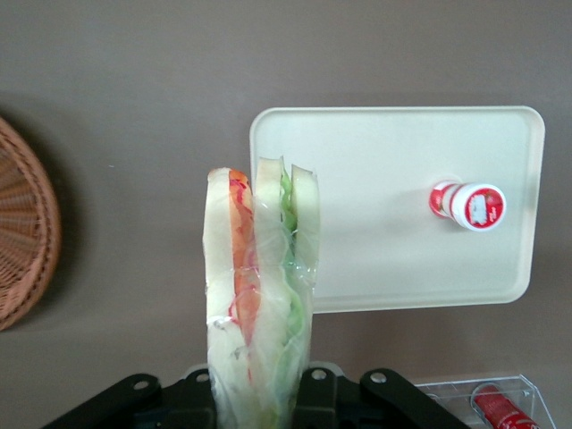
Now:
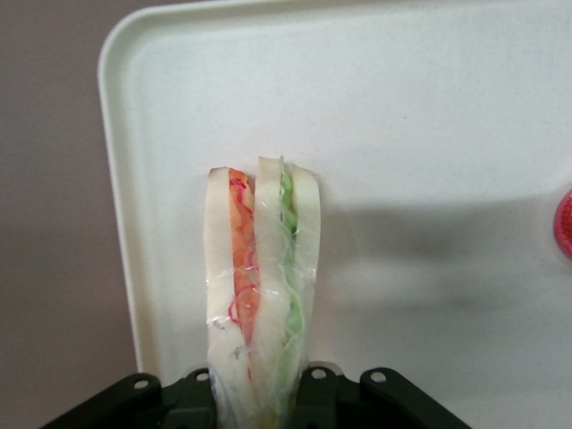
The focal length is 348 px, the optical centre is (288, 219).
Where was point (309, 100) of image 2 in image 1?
[337, 146]
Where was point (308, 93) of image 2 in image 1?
[337, 143]
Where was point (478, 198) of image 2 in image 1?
[401, 188]
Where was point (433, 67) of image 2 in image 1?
[385, 136]
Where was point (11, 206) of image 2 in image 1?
[191, 187]
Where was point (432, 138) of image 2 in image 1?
[384, 163]
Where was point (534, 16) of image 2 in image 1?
[420, 121]
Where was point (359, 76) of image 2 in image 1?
[357, 138]
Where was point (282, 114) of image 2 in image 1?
[326, 151]
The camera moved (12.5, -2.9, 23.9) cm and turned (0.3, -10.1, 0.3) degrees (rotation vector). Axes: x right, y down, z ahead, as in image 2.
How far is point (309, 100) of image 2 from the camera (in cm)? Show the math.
Match in image 1: (337, 146)
Lens distortion: small
Without the rotation = (337, 146) rotated by (-0.3, 10.1, -0.3) degrees = (401, 144)
Shift in x = 401 - 309 = 92 px
Pixels from centre = 401 - 288 = 113 px
Depth = (focal length · move right - pixels from centre · move ahead) / shift = (348 · 12.5 - 113 · 23.9) / 92 = (4350 - 2700.7) / 92 = 1649.3 / 92 = 17.9 cm
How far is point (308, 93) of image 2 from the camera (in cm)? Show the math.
Match in image 1: (337, 143)
Lens distortion: small
Without the rotation = (337, 143) rotated by (-0.3, 10.1, -0.3) degrees = (401, 141)
Shift in x = 401 - 308 = 93 px
Pixels from centre = 401 - 288 = 113 px
Depth = (focal length · move right - pixels from centre · move ahead) / shift = (348 · 12.5 - 113 · 23.9) / 93 = (4350 - 2700.7) / 93 = 1649.3 / 93 = 17.7 cm
